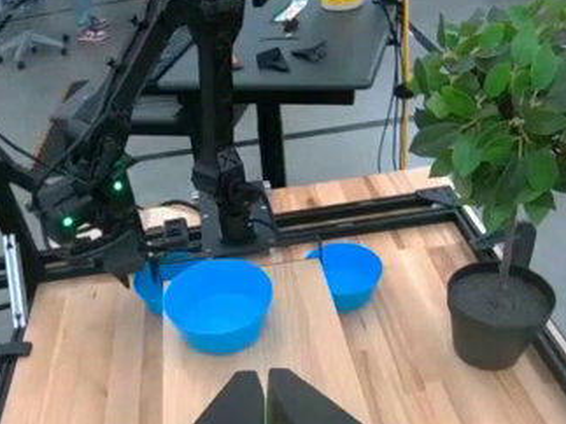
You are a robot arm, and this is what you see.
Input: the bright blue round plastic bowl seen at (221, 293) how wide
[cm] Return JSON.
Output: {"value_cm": 11.1}
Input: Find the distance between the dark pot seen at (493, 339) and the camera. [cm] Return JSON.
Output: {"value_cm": 66.8}
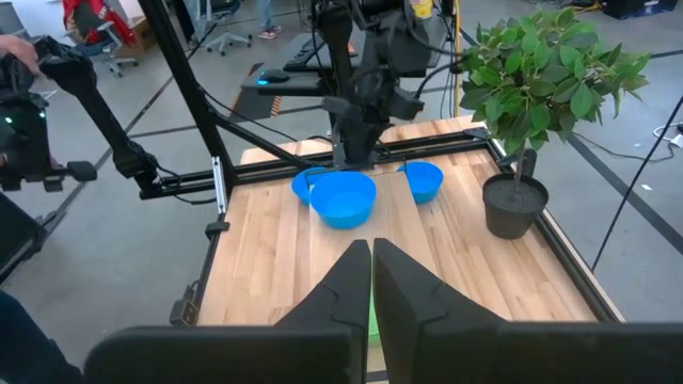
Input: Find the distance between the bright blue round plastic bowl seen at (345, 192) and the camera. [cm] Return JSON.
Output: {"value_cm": 64.3}
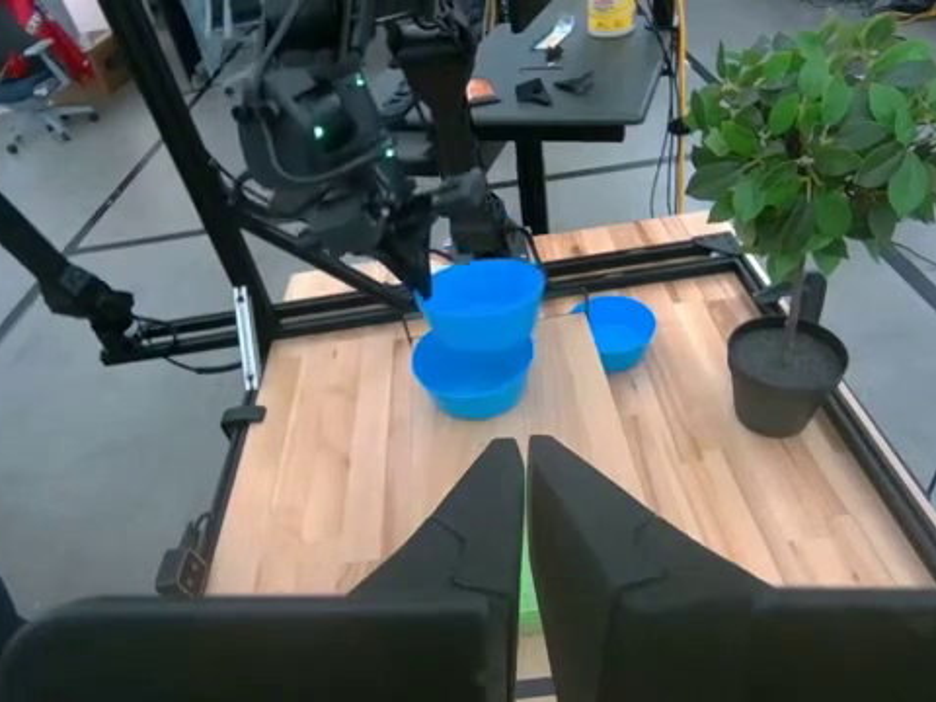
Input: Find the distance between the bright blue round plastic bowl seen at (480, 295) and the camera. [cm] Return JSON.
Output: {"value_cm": 62.5}
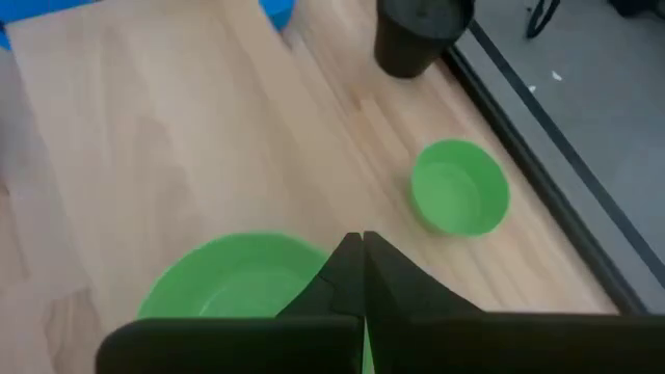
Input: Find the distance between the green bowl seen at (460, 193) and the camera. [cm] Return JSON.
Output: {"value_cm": 42.2}
